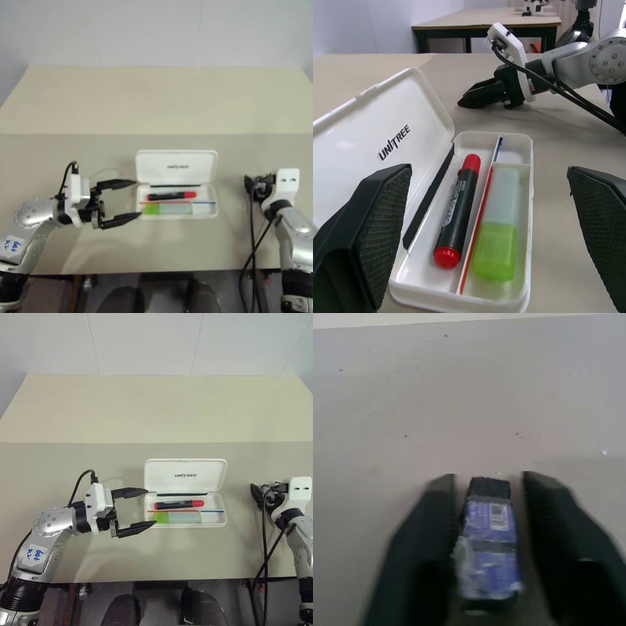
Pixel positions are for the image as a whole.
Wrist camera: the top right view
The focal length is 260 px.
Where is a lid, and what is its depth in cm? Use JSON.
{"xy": [362, 149], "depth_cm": 17.7}
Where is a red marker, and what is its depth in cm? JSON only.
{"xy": [458, 209], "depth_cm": 20.6}
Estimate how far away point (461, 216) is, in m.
0.20
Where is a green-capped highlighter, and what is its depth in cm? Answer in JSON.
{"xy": [498, 235], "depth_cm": 18.6}
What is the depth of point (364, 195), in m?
0.07
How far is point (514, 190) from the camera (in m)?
0.23
